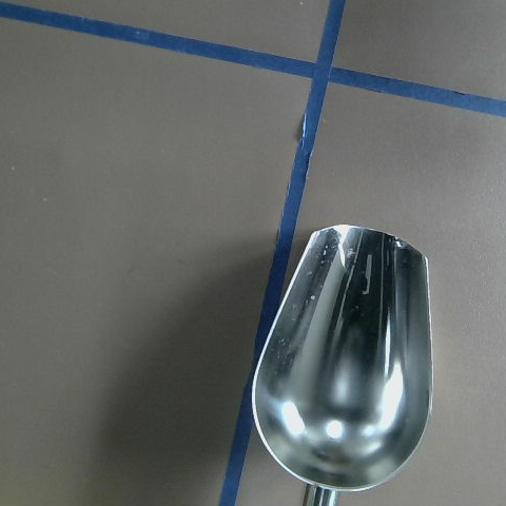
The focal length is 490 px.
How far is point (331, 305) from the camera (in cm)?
28.7
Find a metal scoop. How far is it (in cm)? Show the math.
Position in the image: (344, 376)
Endpoints: (257, 365), (431, 365)
Span in pixels = 431 − 257 = 174 px
True span ≈ 9.8 cm
Distance from the camera = focal length × true span ÷ span in pixels = 490 × 9.8 ÷ 174 = 27.6 cm
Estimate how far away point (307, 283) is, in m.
0.29
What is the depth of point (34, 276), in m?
0.31
